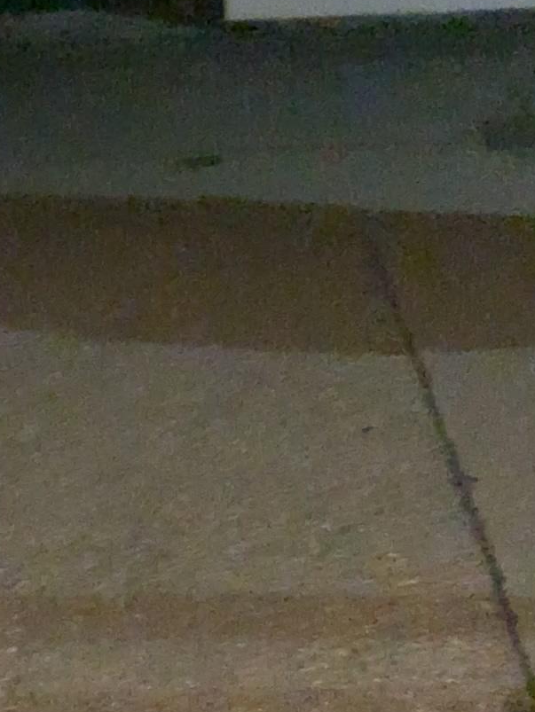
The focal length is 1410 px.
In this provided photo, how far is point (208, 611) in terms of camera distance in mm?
2916

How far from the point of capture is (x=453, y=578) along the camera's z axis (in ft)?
9.90

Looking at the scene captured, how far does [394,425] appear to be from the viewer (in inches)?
152

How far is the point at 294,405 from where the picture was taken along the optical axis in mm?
4018

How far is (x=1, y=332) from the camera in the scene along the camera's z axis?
4769 mm

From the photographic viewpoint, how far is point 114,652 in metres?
2.78

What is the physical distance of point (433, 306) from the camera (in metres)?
4.86

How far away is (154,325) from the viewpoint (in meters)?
4.77
